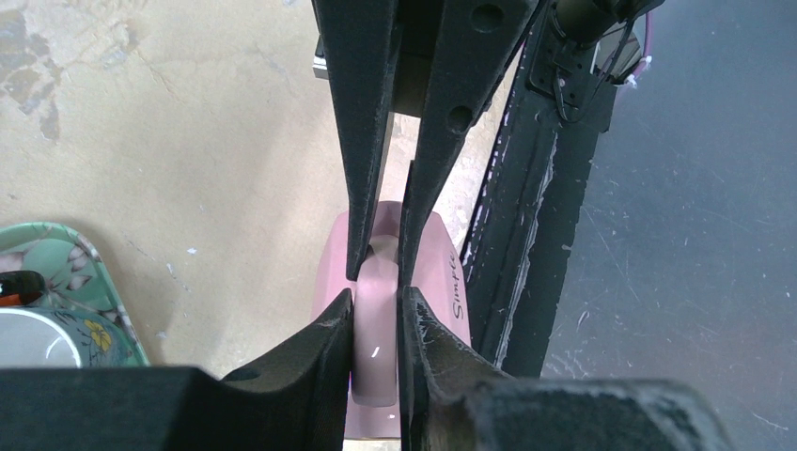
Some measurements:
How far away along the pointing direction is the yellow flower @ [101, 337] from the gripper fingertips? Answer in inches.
1.5

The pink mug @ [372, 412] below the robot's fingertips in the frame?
Yes.

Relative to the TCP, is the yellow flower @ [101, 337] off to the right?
No.

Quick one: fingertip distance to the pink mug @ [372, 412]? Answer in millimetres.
40

